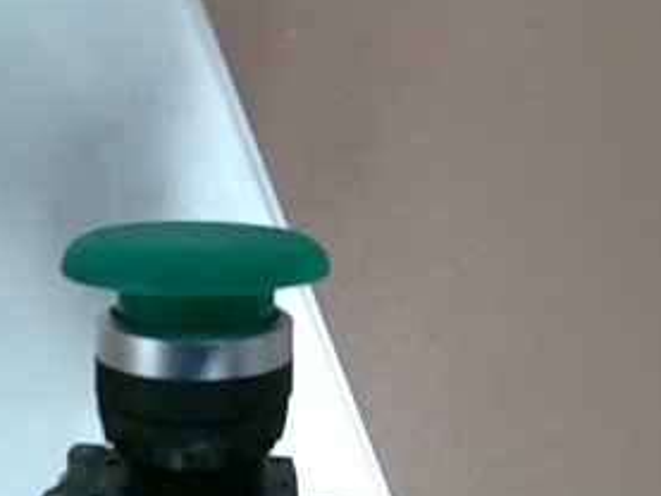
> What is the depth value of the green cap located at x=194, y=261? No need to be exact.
13 centimeters
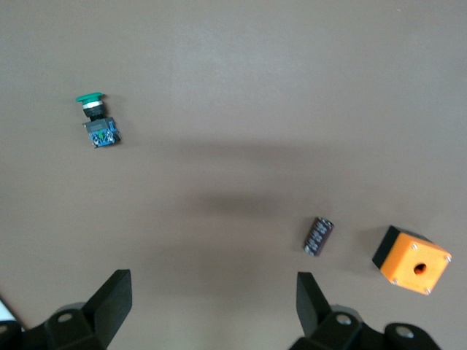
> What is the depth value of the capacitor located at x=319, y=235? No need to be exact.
48 centimeters
